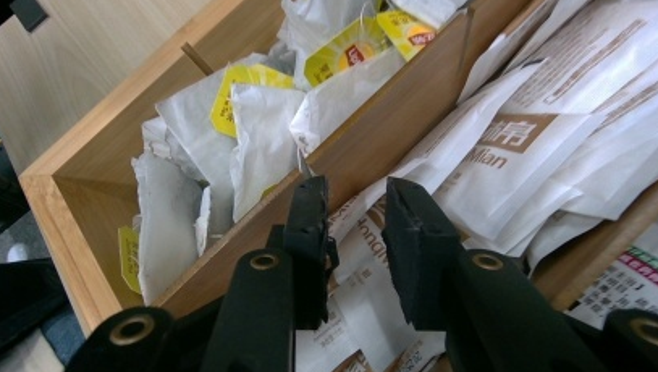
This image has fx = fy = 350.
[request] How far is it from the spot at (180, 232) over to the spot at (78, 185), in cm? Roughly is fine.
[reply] approx 5 centimetres
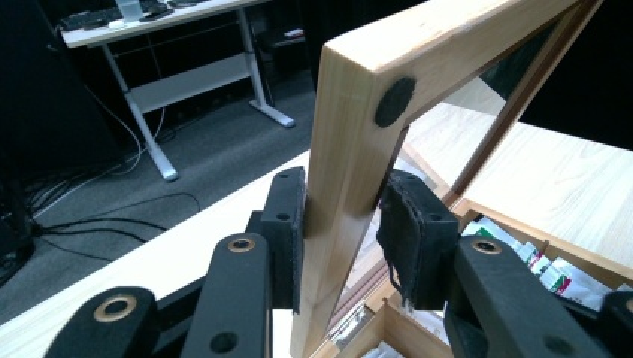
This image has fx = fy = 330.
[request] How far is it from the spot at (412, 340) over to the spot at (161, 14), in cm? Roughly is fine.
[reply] approx 161 centimetres
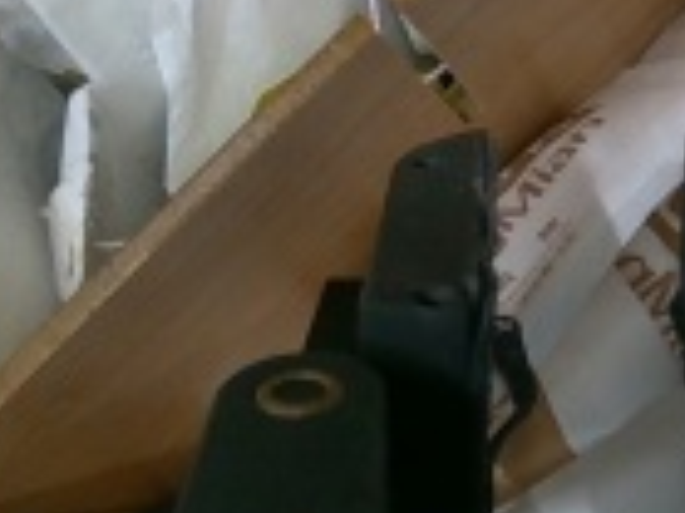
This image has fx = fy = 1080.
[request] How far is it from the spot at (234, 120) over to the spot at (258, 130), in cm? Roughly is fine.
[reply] approx 2 centimetres
